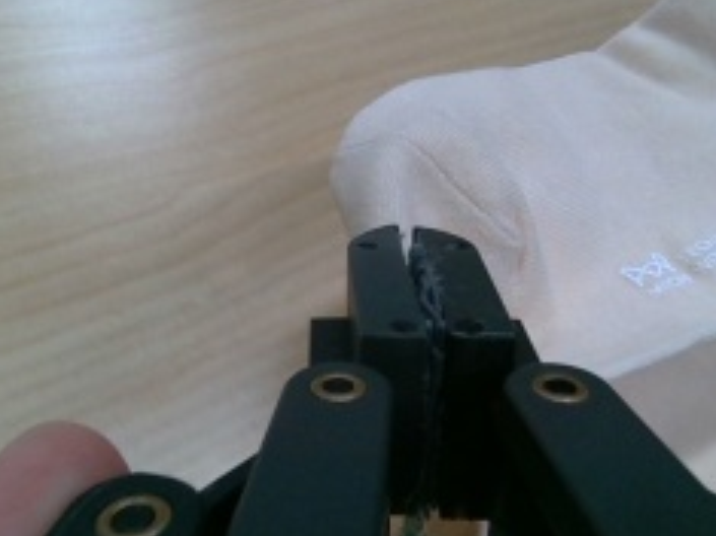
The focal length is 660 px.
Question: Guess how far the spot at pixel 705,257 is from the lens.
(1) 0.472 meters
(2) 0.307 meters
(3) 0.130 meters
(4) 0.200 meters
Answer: 3

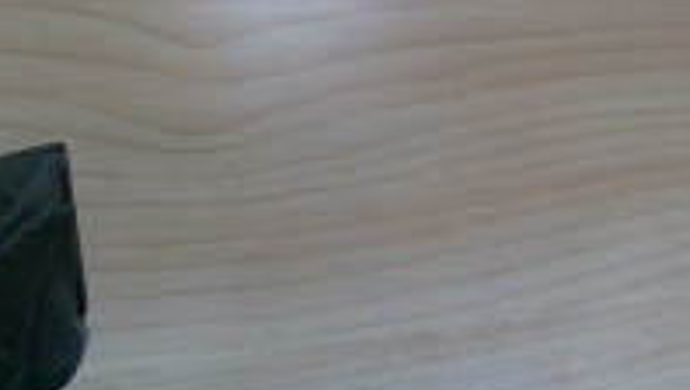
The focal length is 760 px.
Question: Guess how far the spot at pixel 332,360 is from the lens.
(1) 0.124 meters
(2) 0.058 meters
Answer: 1

